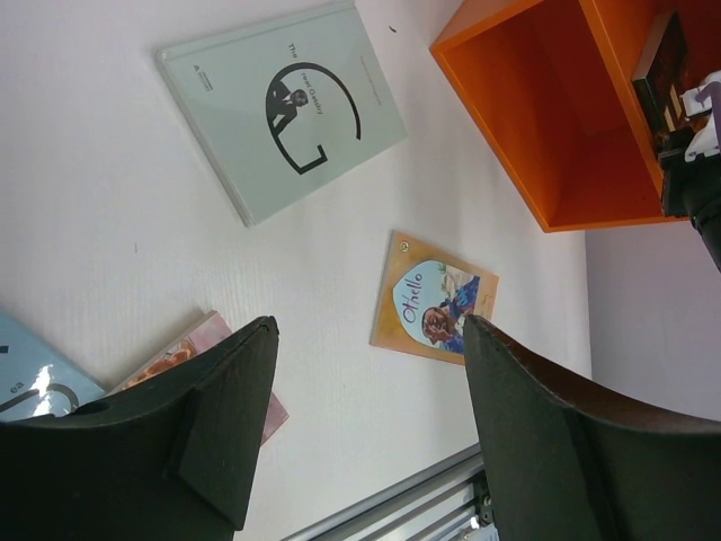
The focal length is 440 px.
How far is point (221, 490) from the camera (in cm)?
9.6
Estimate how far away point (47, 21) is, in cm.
30.0
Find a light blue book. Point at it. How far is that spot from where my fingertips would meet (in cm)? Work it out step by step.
Where the fingertips would meet: pixel (369, 328), depth ≈ 14.9 cm
Light blue book: pixel (286, 102), depth ≈ 39.6 cm
Forward = object depth - fingertip depth = 39.6 - 14.9 = 24.7 cm
Right of the fingertips ≈ -7.3 cm
Down from the fingertips ≈ -17.2 cm
Total distance = √(forward² + right² + down²) = √(24.7² + (-7.3)² + (-17.2)²) = 31.0 cm
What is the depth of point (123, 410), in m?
0.073
